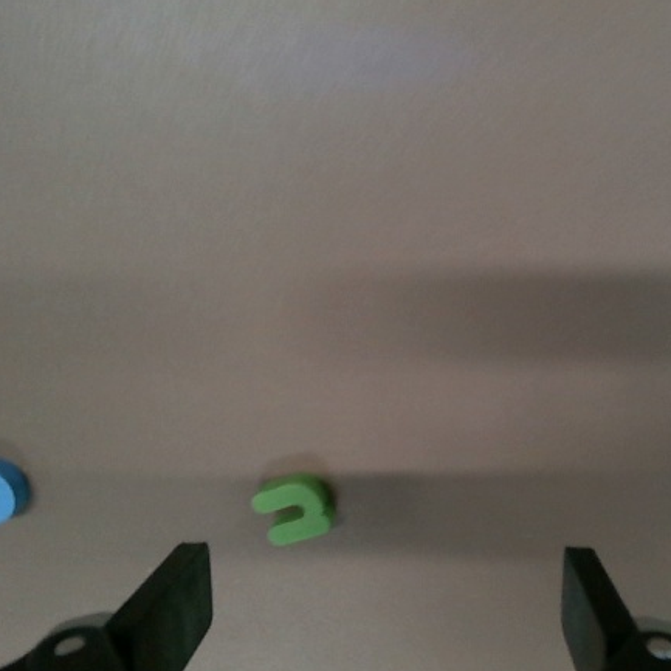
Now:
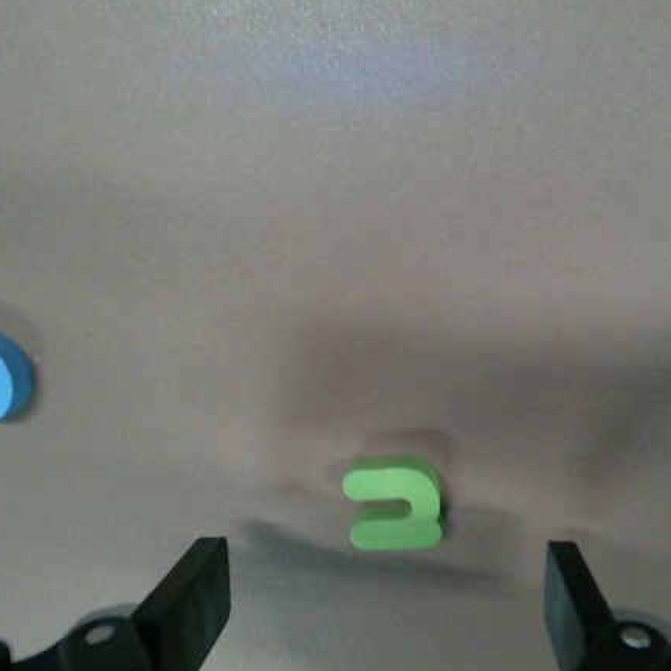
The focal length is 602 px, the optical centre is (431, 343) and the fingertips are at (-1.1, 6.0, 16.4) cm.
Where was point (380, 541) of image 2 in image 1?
[290, 537]
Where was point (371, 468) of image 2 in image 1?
[267, 490]
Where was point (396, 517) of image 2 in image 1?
[295, 518]
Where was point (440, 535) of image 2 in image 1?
[330, 524]
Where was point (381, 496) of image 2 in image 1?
[280, 506]
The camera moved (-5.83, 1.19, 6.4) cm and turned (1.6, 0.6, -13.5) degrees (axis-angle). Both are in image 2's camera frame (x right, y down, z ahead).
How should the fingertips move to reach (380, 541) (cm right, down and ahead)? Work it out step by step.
In image 1: (290, 537)
Lens distortion: small
With the camera's turn undone = (290, 537) rotated by (-1.6, -0.6, 13.5) degrees = (238, 517)
Parallax in x = 238 - 380 = -142 px
Pixels from centre = 238 - 431 = -193 px
Depth = (focal length * move right - pixels from centre * move ahead) / parallax = (602 * (-5.83) - (-193) * 6.4) / (-142) = (-3509.66 - (-1235.2)) / (-142) = -2274.46 / (-142) = 16.0 cm
Right of the camera = (x - centre x) * depth / focal length = (380 - 431) * 16.0 / 602 = -1.4 cm
Down from the camera = (y - centre y) * depth / focal length = (541 - 343) * 16.0 / 602 = 5.3 cm
From the fingertips = (right, down, depth) - fingertips = (-1.4, 5.3, 16.0) - (-1.1, 6.0, 16.4) = (-0.3, -0.7, -0.4) cm
Between the fingers? yes
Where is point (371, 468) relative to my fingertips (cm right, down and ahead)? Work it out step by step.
In image 1: (267, 490)
Lens distortion: small
With the camera's turn undone = (267, 490) rotated by (-1.6, -0.6, 13.5) degrees = (227, 465)
Parallax in x = 227 - 371 = -144 px
Pixels from centre = 227 - 431 = -204 px
Depth = (focal length * move right - pixels from centre * move ahead) / parallax = (602 * (-5.83) - (-204) * 6.4) / (-144) = (-3509.66 - (-1305.6)) / (-144) = -2204.06 / (-144) = 15.3 cm
Right of the camera = (x - centre x) * depth / focal length = (371 - 431) * 15.3 / 602 = -1.5 cm
Down from the camera = (y - centre y) * depth / focal length = (468 - 343) * 15.3 / 602 = 3.2 cm
From the fingertips = (right, down, depth) - fingertips = (-1.5, 3.2, 15.3) - (-1.1, 6.0, 16.4) = (-0.4, -2.8, -1.1) cm
Between the fingers? no
